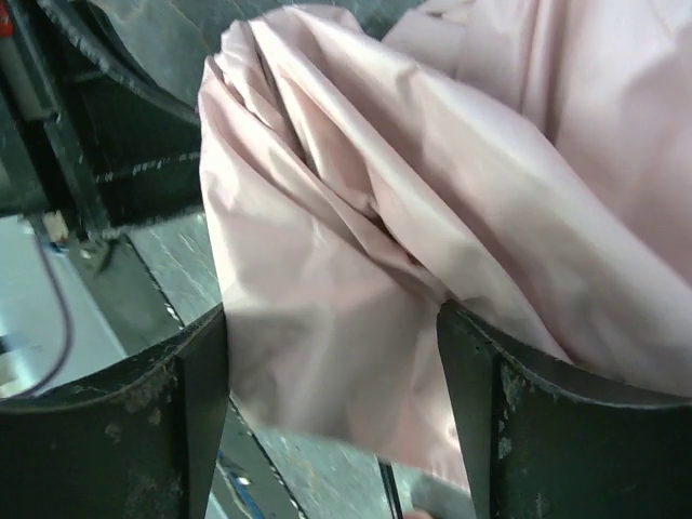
Question: Can you tell how far the fabric at x=491, y=157 is from the camera? Measure in cm. Reply in plain English.
Answer: The fabric at x=491, y=157 appears at a camera distance of 12.4 centimetres.

Question: I need to line up with the fabric at x=491, y=157. How far sideways? Measure in cm. Reply in plain English.
Answer: Relative to the jaws, the side-to-side position of the fabric at x=491, y=157 is 4.5 centimetres to the right.

